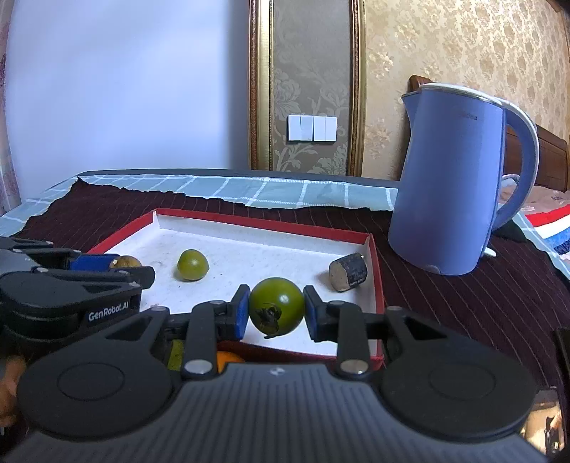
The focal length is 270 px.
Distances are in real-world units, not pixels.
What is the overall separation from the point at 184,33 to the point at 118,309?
1024mm

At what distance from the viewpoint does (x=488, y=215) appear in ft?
0.853

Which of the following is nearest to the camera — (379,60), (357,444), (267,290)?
(357,444)

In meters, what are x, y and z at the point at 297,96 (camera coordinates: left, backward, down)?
(-0.067, -0.824, -0.439)

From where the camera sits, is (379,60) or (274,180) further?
(379,60)

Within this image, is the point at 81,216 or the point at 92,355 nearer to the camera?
the point at 92,355

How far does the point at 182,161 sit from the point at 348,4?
881 mm

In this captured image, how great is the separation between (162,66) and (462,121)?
0.987m

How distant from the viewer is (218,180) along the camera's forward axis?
61.0 centimetres

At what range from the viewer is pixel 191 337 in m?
0.070

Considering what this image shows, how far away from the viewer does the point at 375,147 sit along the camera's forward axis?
0.973 metres

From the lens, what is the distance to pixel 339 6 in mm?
683

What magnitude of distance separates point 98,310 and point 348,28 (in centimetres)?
102.3

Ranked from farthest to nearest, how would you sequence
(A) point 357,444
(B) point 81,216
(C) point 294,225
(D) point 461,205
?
(B) point 81,216, (C) point 294,225, (D) point 461,205, (A) point 357,444

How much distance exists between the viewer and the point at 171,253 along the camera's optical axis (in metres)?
0.328

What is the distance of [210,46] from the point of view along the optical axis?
0.784 m

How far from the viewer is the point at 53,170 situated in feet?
2.936

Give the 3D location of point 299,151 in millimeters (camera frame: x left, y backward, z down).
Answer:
(-77, -906, -263)

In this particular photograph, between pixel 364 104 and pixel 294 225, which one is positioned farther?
pixel 364 104

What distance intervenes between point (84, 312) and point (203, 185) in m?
0.520

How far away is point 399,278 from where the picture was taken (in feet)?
0.946

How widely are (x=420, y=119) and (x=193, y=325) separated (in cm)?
32.4

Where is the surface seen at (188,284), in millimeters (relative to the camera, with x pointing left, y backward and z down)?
(97, -275, 63)
